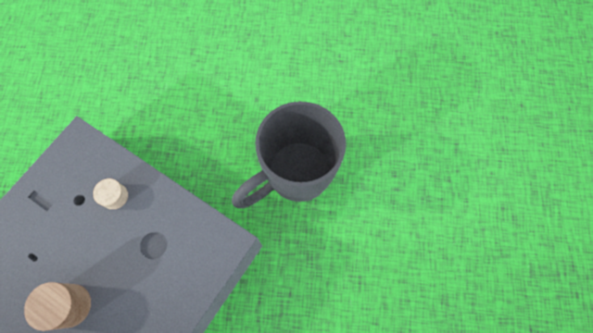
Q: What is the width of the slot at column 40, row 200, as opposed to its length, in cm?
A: 0.8
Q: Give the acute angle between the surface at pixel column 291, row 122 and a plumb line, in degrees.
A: 3
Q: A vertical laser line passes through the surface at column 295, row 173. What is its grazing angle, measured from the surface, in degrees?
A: 90
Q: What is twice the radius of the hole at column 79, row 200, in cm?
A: 1.0
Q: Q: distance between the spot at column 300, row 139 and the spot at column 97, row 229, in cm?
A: 20.9
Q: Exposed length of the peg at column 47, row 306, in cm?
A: 3.2
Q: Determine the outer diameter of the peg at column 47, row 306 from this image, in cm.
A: 3.4
